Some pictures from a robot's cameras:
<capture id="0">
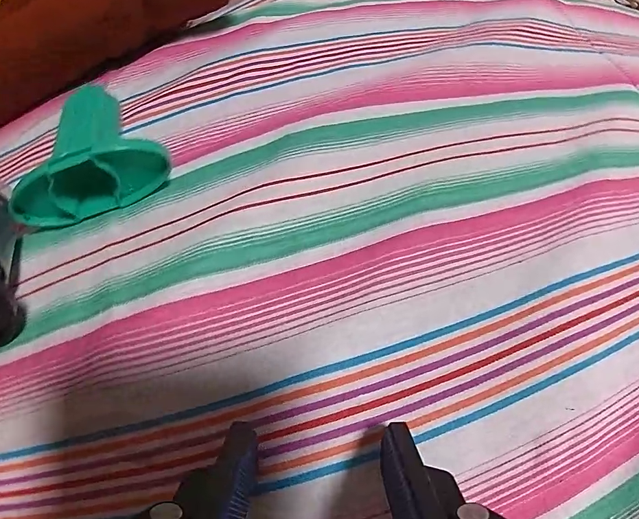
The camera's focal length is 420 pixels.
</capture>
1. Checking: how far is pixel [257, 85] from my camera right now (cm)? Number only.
20.9
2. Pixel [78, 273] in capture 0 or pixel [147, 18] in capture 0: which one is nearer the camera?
pixel [78, 273] in capture 0
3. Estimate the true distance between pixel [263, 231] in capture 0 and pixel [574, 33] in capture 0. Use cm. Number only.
28.0
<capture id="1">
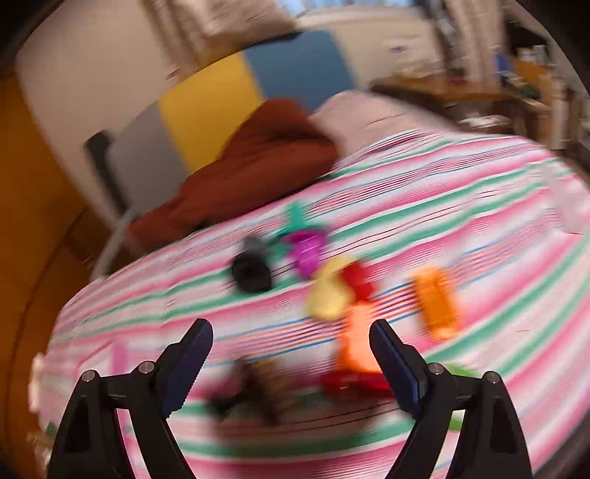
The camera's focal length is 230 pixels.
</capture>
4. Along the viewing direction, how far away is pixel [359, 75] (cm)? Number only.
84.9
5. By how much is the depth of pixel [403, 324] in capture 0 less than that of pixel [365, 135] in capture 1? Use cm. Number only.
30.5
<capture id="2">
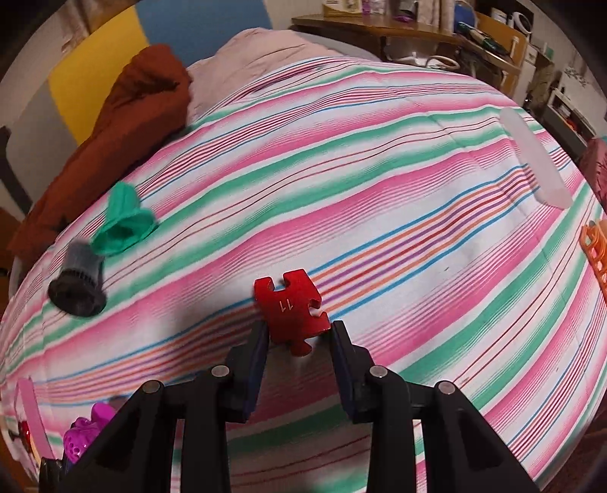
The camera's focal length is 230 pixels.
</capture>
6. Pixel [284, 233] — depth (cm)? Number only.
14.8
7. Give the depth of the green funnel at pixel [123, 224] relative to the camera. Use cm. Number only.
14.6
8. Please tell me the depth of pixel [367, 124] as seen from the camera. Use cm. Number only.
18.2
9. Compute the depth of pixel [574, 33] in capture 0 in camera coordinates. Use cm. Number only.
24.3
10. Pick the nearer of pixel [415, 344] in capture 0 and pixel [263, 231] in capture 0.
pixel [415, 344] in capture 0
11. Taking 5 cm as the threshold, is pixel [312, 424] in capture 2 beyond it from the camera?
Yes
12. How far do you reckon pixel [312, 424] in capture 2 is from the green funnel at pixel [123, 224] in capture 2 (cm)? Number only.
19.3
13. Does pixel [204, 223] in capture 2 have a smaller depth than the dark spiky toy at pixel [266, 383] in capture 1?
Yes
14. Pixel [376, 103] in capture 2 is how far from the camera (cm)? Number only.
19.5
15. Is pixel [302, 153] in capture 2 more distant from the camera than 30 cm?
No
